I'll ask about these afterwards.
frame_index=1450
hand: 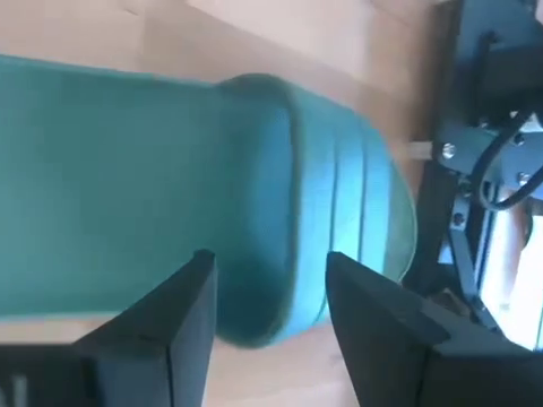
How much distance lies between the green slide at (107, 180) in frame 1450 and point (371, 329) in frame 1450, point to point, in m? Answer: 0.116
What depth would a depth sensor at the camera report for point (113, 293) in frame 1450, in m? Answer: 0.150
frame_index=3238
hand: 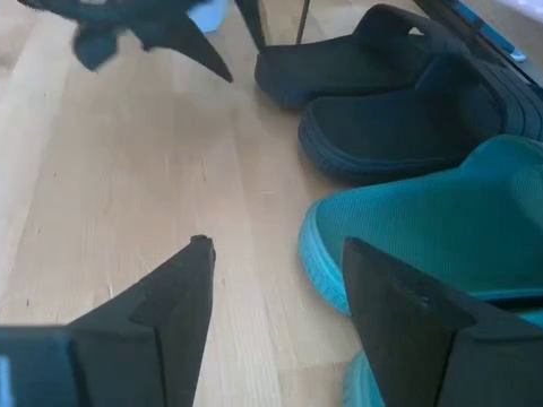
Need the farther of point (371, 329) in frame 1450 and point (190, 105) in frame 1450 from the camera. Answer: point (190, 105) in frame 1450
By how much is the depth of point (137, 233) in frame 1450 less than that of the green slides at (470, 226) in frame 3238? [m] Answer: 0.083
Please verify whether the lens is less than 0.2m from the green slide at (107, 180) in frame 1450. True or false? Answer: True
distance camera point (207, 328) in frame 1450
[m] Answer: 0.081
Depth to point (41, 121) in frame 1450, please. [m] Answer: 0.129
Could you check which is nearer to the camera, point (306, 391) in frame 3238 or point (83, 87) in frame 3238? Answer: point (306, 391) in frame 3238
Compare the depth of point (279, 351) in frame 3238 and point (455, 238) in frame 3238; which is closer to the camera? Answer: point (279, 351) in frame 3238
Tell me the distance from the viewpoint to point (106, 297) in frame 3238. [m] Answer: 0.190
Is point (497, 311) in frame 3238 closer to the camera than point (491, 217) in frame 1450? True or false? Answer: True
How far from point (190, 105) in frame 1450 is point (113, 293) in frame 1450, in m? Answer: 0.088
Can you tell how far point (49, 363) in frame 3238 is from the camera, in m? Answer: 0.033
